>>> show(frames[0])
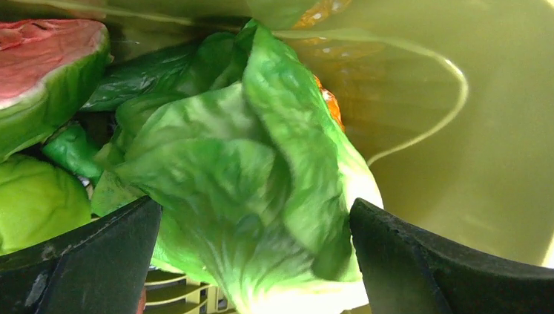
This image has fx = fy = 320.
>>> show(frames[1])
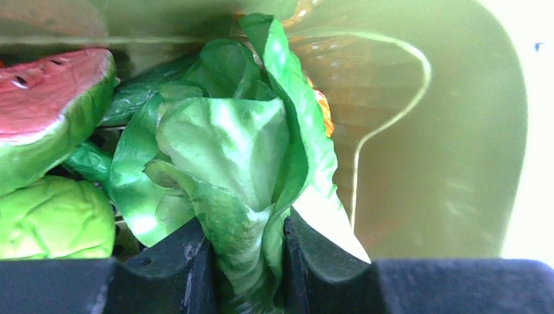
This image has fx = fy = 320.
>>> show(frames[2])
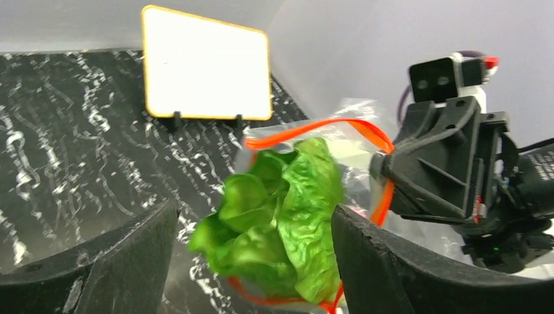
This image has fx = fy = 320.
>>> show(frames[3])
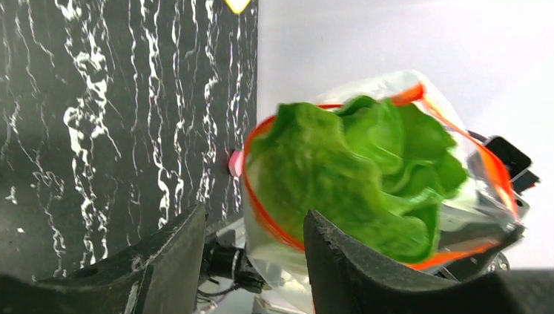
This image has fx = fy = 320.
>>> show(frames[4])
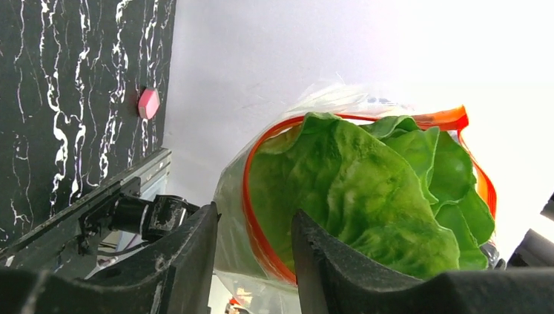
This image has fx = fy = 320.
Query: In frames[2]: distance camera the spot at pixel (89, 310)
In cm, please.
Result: Along the camera's viewing axis, the spot at pixel (89, 310) is 6.8 cm out.
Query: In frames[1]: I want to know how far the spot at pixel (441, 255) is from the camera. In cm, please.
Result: The depth of the spot at pixel (441, 255) is 19.7 cm.
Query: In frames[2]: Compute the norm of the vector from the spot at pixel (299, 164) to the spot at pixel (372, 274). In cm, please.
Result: The distance from the spot at pixel (299, 164) to the spot at pixel (372, 274) is 10.5 cm.
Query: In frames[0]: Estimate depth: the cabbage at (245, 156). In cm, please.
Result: The camera sees the cabbage at (245, 156) at a depth of 11.7 cm.
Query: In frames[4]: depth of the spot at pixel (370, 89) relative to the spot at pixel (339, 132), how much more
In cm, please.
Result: Behind the spot at pixel (339, 132), at a greater camera distance, sits the spot at pixel (370, 89), by 61.9 cm.
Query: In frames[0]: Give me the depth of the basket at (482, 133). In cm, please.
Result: The depth at the basket at (482, 133) is 15.2 cm.
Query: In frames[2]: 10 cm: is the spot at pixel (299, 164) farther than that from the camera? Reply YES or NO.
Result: YES.
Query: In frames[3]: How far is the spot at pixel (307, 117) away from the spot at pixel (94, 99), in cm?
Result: Measured point to point, the spot at pixel (307, 117) and the spot at pixel (94, 99) are 29.5 cm apart.
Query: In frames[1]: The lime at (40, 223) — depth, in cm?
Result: The depth of the lime at (40, 223) is 13.7 cm.
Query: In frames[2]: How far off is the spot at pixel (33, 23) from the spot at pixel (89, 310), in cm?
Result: As the crow flies, the spot at pixel (89, 310) to the spot at pixel (33, 23) is 68.2 cm.
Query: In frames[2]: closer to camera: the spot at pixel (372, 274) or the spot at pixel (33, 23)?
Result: Between the spot at pixel (372, 274) and the spot at pixel (33, 23), the one that comes first in depth is the spot at pixel (372, 274).
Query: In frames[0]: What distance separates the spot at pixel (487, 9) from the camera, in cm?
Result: The spot at pixel (487, 9) appears at a camera distance of 10.6 cm.
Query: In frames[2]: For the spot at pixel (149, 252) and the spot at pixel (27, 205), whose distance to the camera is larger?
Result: Of the spot at pixel (149, 252) and the spot at pixel (27, 205), the one with the larger depth is the spot at pixel (27, 205).
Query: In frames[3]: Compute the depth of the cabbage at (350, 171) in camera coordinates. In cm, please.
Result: From the look of it, the cabbage at (350, 171) is 16.5 cm from the camera.
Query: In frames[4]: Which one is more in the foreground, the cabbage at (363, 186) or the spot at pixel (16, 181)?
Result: Weighing the cabbage at (363, 186) against the spot at pixel (16, 181) for camera distance, the nearer is the cabbage at (363, 186).
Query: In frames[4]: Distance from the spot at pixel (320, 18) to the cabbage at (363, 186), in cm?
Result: The distance of the cabbage at (363, 186) from the spot at pixel (320, 18) is about 67.1 cm.
